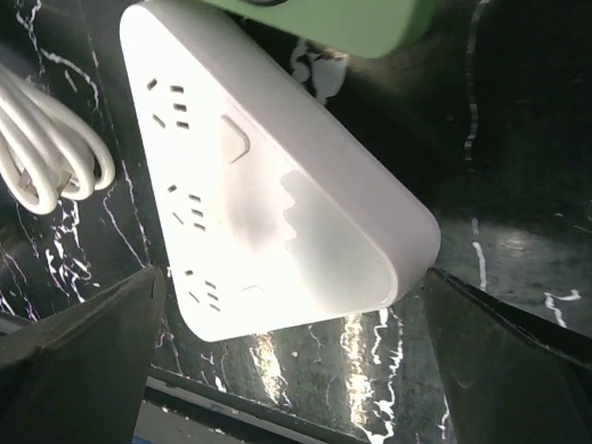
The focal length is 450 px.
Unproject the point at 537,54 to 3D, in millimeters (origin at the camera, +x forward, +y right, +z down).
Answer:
(131, 72, -50)

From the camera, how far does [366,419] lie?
242mm

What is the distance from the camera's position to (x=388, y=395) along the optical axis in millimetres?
226

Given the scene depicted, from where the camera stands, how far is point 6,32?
23.2 cm

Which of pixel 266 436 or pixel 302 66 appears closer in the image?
pixel 302 66

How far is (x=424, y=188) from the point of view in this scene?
0.546 feet

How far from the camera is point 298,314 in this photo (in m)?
0.162

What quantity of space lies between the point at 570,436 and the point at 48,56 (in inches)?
10.18

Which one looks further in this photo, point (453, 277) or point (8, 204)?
point (8, 204)

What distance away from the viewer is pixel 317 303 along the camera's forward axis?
6.03 inches

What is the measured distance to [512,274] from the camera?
0.166 meters

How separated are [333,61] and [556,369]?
124mm

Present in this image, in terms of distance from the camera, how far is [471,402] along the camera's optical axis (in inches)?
4.20

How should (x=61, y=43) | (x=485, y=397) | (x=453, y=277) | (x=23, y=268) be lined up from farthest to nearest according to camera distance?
1. (x=23, y=268)
2. (x=61, y=43)
3. (x=453, y=277)
4. (x=485, y=397)

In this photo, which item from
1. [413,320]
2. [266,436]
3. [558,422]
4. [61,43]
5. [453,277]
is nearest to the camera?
[558,422]

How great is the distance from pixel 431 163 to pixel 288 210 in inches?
2.27

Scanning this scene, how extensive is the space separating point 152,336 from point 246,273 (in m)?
0.044

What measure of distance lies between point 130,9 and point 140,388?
12.1 centimetres

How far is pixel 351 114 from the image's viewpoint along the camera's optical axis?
166mm

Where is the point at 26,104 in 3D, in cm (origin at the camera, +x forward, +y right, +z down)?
(20.3, -12.4, -5.4)

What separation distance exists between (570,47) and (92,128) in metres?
0.216

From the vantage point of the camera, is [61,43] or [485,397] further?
[61,43]

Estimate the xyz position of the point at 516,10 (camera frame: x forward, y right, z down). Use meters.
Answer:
(0.129, 0.064, -0.062)
